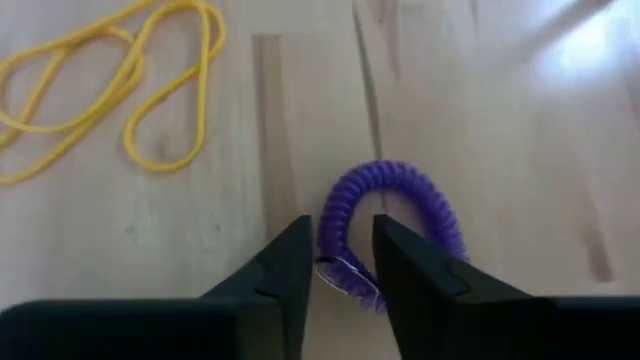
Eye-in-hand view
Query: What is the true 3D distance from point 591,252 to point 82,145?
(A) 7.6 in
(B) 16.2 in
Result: A
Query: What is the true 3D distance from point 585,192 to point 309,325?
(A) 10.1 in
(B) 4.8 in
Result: B
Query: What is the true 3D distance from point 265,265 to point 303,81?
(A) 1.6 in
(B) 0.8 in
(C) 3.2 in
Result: C
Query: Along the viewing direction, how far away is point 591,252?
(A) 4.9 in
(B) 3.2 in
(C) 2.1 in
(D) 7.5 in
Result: A
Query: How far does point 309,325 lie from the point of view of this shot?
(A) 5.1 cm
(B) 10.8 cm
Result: B
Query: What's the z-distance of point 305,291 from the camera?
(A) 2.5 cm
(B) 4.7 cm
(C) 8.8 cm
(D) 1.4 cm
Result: C
